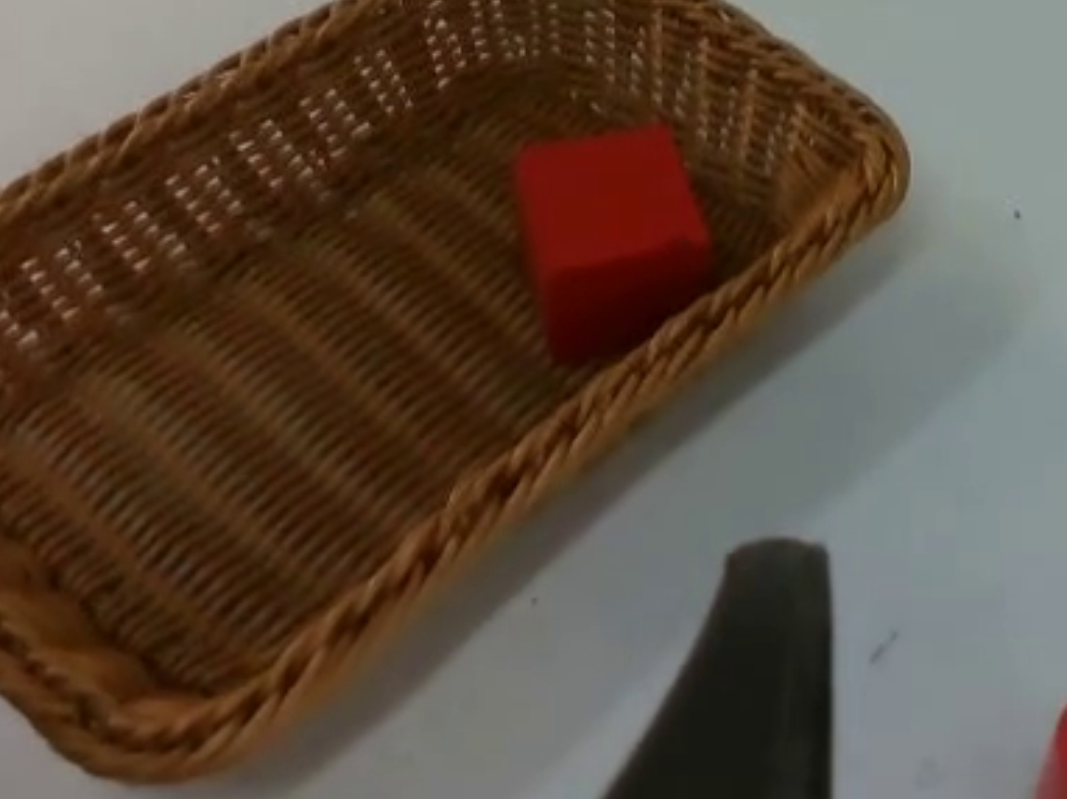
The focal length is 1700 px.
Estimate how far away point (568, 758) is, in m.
0.46
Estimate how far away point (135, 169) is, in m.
0.53
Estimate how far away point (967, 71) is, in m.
0.66
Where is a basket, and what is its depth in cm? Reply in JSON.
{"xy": [222, 381], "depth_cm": 52.6}
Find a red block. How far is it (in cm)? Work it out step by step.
Location: (613, 219)
Endpoints: (528, 258), (703, 223)
Size in the image = sqrt((703 - 528)**2 + (258 - 223)**2) = 178 px
Real size ~ 5.3 cm
Depth = focal length * real size / size in the image = 1700 * 5.3 / 178 = 50.6 cm
